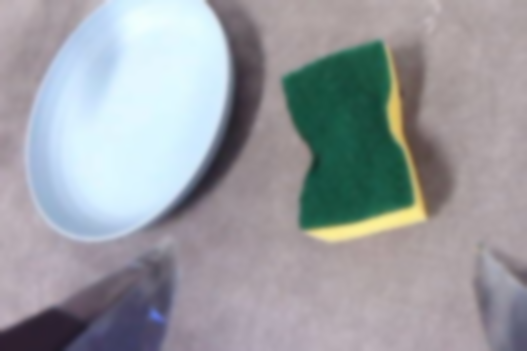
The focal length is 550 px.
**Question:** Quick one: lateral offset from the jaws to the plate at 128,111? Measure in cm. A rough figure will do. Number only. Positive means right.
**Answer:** -15

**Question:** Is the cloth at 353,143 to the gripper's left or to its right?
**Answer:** right

